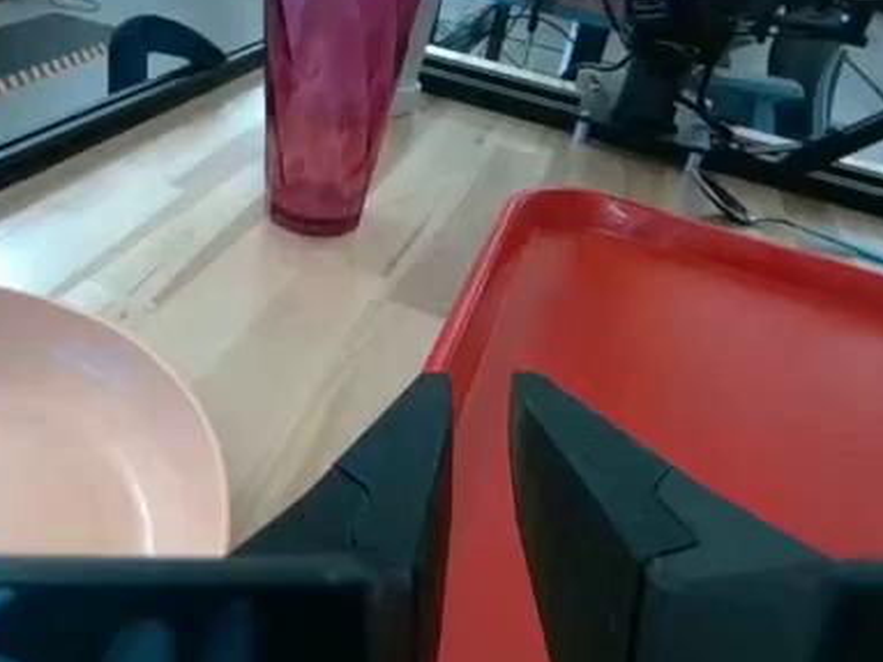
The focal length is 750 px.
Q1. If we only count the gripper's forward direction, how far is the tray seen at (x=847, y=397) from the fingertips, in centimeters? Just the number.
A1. 27.1

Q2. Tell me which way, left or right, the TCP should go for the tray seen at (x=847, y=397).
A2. right

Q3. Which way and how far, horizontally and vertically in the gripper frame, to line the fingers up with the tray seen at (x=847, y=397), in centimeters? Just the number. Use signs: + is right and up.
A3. [22.7, -14.8]

